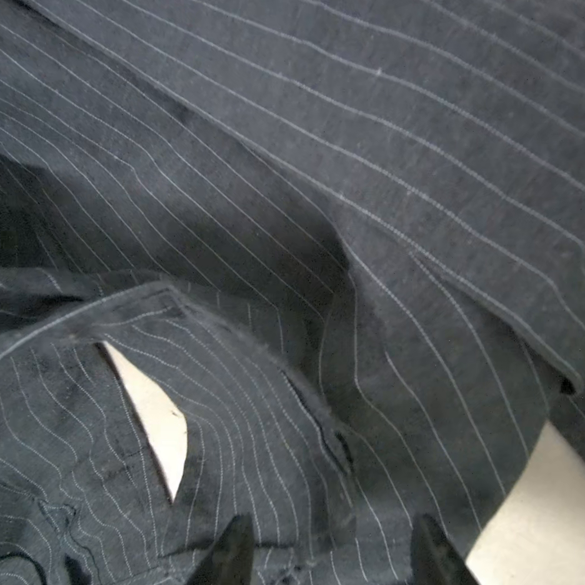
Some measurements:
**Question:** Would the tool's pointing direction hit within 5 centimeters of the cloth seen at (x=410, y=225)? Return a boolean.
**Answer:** false

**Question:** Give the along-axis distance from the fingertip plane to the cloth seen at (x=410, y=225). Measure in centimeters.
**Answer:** 5.3 centimeters

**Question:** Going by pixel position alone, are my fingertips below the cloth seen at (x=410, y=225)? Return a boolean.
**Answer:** true

